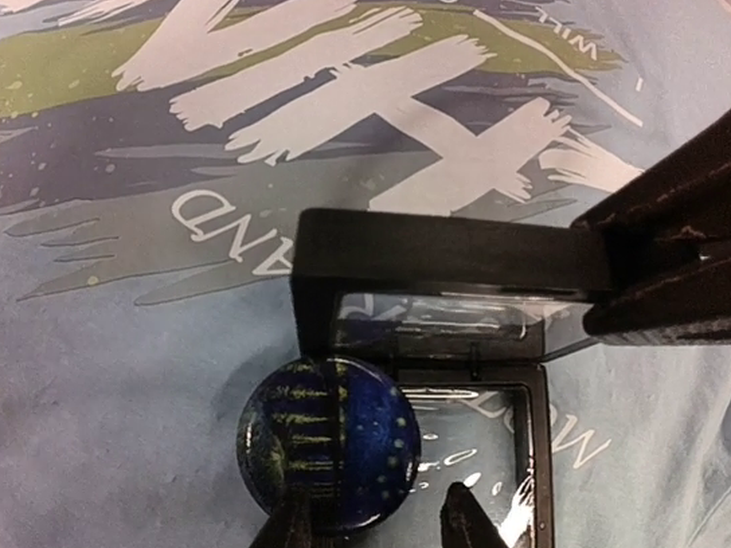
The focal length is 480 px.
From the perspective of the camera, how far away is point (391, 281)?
0.204 feet

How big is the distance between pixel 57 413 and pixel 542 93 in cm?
21.0

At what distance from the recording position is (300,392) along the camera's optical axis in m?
0.108

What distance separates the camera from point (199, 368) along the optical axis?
119 mm

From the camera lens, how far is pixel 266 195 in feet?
0.462

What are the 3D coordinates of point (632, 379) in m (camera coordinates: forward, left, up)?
(0.142, -0.091, -0.036)

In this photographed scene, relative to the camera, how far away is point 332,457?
10.3 centimetres

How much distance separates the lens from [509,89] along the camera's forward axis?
0.180 meters

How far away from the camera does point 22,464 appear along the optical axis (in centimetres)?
9.7

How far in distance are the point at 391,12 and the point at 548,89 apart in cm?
7.6

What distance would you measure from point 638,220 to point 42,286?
14.6cm

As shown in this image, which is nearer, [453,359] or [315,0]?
[453,359]

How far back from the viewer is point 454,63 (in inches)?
7.06

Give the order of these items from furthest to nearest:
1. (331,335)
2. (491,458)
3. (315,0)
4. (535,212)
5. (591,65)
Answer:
(591,65), (315,0), (535,212), (491,458), (331,335)

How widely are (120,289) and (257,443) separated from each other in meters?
0.059

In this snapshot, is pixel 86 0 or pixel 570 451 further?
pixel 86 0

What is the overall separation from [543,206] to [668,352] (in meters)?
0.073

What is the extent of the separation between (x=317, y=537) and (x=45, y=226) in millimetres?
119

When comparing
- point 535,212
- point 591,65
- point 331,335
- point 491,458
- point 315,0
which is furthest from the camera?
point 591,65

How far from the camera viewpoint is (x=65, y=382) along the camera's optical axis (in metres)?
0.109

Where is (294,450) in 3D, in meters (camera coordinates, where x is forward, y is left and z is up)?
(0.103, 0.016, -0.040)

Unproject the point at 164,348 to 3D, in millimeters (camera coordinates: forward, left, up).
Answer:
(119, 54, -20)

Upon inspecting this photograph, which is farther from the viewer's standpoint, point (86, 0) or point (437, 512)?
point (86, 0)
